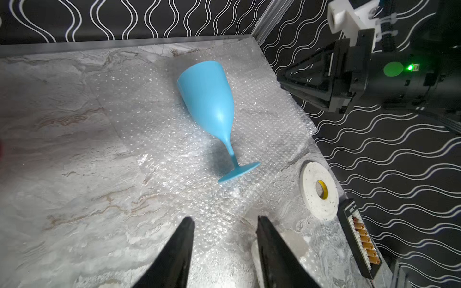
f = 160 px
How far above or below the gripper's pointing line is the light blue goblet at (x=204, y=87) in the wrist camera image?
up 4.2 cm
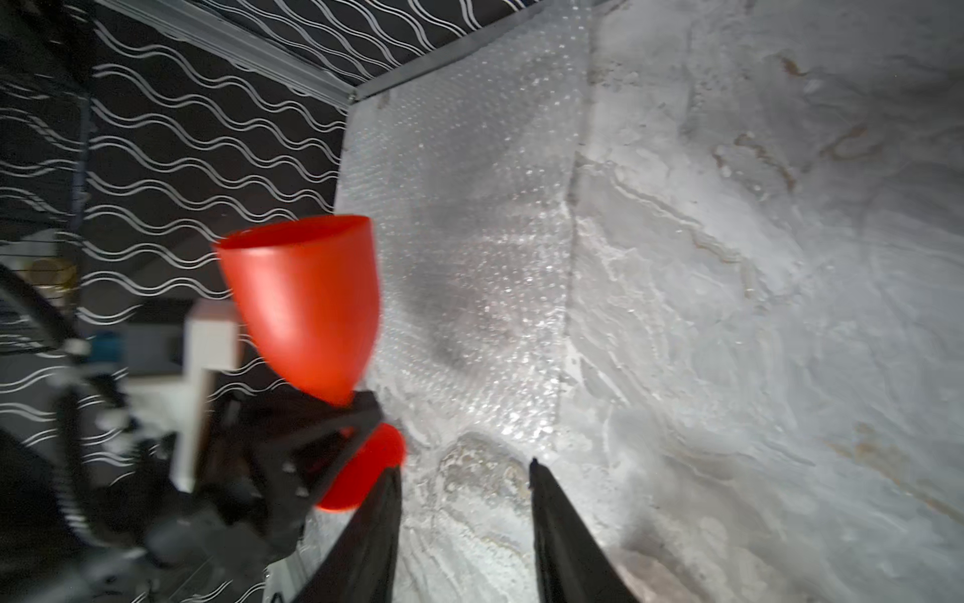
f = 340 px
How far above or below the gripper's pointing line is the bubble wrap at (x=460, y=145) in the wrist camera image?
up 6.4 cm
